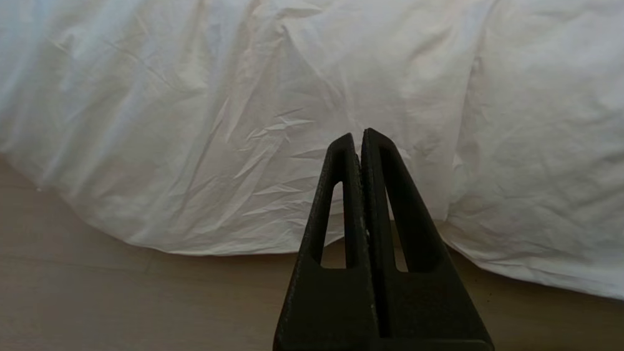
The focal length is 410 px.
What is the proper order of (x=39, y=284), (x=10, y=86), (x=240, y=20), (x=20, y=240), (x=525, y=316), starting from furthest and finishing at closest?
1. (x=20, y=240)
2. (x=39, y=284)
3. (x=525, y=316)
4. (x=10, y=86)
5. (x=240, y=20)

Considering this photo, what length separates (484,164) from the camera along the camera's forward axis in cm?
46.5

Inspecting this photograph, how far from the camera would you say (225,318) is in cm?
80.7

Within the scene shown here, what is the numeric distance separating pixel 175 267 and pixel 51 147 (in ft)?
1.261

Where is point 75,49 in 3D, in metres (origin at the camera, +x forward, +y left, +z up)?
(0.520, 0.298, 0.159)

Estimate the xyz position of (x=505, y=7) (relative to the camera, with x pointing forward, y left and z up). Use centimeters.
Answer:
(42.5, -20.6, 17.8)

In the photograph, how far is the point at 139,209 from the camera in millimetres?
603

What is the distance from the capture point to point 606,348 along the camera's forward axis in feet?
2.319

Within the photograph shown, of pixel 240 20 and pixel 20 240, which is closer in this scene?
pixel 240 20

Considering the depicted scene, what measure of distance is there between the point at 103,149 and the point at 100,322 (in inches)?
17.11

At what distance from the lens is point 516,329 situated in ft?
2.421

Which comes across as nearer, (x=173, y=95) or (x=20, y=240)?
(x=173, y=95)

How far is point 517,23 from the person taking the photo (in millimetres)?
422

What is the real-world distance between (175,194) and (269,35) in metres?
0.245

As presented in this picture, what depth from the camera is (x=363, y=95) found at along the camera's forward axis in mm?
440

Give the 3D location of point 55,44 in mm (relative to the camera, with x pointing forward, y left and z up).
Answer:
(524, 324, 166)

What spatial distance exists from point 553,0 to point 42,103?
0.640 meters

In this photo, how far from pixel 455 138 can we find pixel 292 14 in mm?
229

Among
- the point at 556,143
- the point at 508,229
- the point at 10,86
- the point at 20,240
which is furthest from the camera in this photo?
the point at 20,240

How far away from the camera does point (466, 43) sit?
1.383 feet

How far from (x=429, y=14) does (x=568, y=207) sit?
276 millimetres

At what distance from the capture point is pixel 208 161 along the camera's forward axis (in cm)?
52.8
